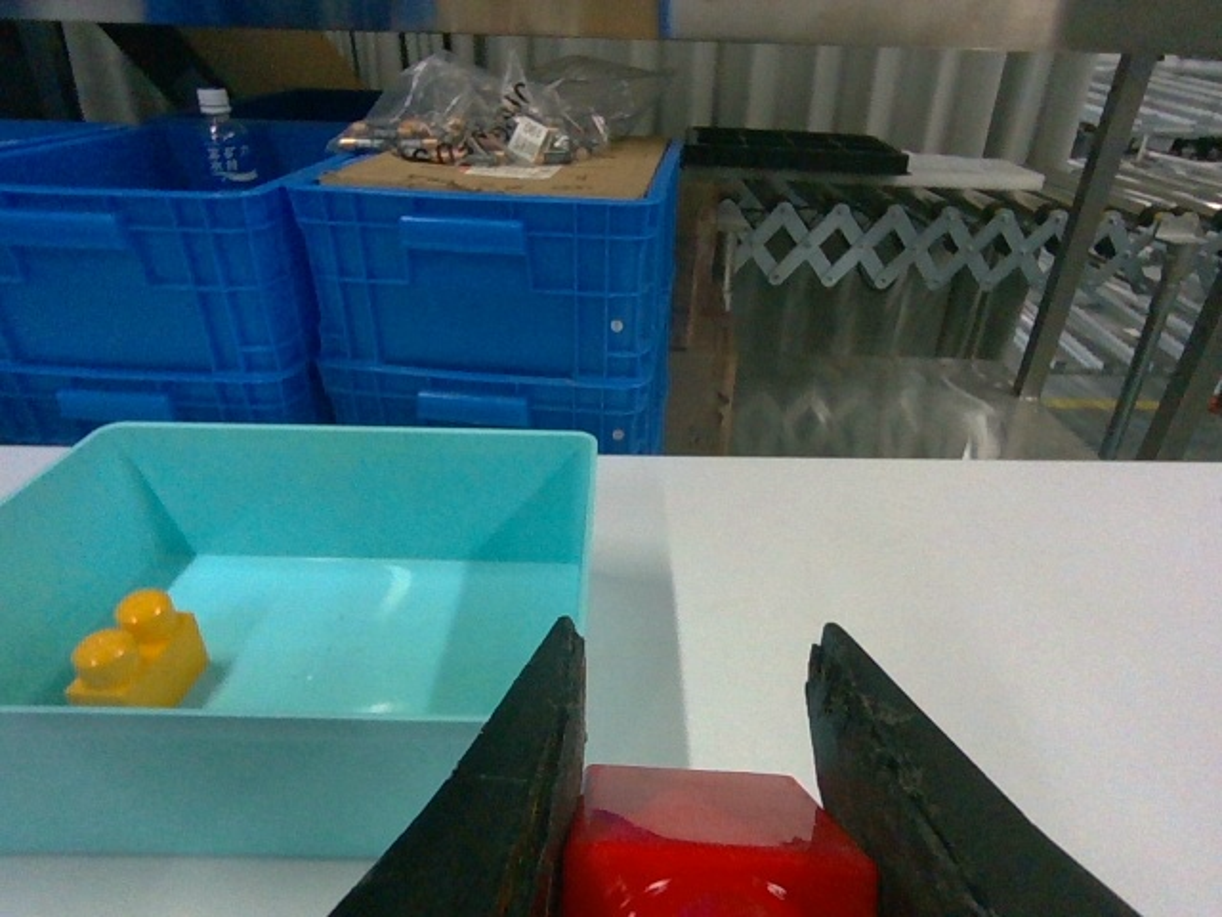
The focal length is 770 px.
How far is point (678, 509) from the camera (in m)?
0.59
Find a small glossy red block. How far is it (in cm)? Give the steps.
Location: (663, 841)
Endpoints: (568, 841), (852, 841)
Size in pixels = 852 - 568 = 284 px
Actual size ≈ 3.0 cm
Distance = focal length * actual size / size in pixels = 770 * 3.0 / 284 = 8.1 cm
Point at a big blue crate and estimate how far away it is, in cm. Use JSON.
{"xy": [455, 281], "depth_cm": 65.2}
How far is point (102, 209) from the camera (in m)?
0.60
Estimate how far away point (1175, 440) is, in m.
1.05
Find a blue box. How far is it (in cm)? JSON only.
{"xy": [375, 577], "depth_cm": 50.4}
